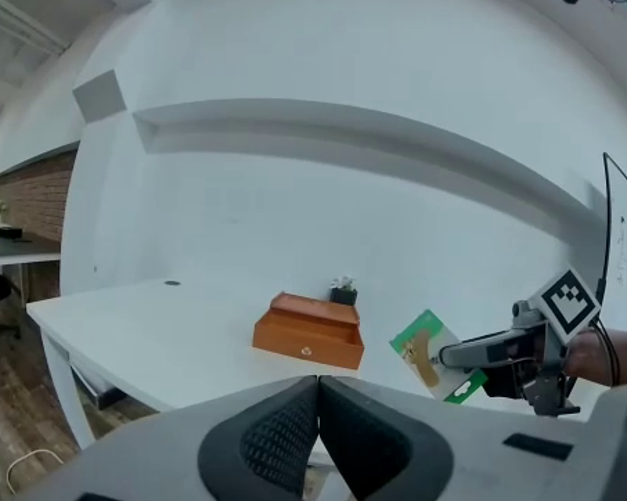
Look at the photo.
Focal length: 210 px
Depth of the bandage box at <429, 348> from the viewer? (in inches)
Its depth is about 9.7 in.
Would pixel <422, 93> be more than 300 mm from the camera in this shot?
Yes.
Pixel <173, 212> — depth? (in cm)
Roughly 93.4 cm.
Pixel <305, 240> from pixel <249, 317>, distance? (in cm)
That's roughly 39.0 cm.
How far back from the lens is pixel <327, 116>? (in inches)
Depth: 31.7 in.
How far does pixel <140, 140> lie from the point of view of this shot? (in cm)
Its depth is about 90.3 cm.
